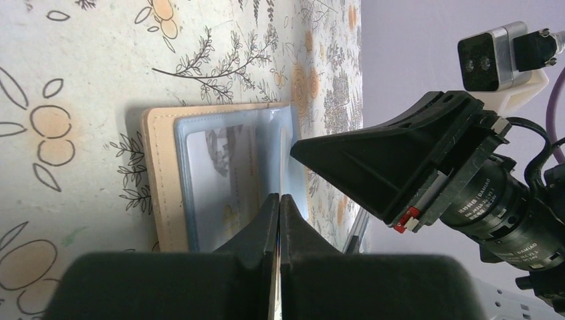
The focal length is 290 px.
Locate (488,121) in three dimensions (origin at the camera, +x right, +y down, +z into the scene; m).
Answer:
(0.125, -0.023, 0.172)

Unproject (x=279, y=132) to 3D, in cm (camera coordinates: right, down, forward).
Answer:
(-0.2, -1.8, 19.5)

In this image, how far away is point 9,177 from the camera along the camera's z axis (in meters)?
0.068

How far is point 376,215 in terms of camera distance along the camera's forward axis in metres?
0.198

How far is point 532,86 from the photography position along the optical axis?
0.618ft

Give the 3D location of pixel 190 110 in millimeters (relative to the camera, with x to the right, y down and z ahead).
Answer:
(-38, -20, 119)

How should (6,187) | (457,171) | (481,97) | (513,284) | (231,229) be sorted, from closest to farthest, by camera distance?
(6,187)
(231,229)
(457,171)
(481,97)
(513,284)

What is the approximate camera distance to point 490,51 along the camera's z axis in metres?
0.196

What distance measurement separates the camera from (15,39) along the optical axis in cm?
6.9

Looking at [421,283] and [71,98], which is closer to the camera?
[421,283]

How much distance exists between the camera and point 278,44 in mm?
208

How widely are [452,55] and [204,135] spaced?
59.0cm

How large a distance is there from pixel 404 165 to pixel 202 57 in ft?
0.473

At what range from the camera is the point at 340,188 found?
0.208 m

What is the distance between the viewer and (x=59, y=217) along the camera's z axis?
0.078 m

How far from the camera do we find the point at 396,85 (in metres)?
0.599

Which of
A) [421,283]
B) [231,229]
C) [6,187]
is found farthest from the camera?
[231,229]

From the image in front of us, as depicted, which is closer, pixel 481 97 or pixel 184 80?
pixel 184 80

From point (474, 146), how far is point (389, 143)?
0.050 m

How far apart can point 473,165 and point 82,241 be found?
0.653 feet

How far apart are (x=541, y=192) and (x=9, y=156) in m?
0.276

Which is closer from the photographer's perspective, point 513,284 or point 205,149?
point 205,149

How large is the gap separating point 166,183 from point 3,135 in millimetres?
47
